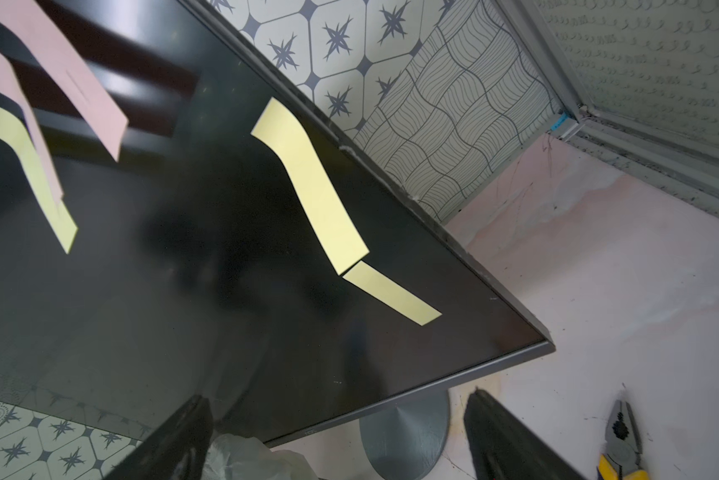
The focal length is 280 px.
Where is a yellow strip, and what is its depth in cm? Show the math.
Position in the image: (278, 130)
Endpoints: (264, 110), (357, 261)
Apparent size = sqrt((357 - 264)^2 + (261 - 110)^2) = 177 px
Physical size: about 7.3 cm
Distance from the camera = focal length * physical size / apparent size = 280 * 7.3 / 177 = 11.5 cm
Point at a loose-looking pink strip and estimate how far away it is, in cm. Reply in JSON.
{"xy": [69, 79], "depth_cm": 10.4}
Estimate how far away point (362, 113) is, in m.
0.499
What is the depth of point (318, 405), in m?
0.323
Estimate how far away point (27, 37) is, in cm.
10.7
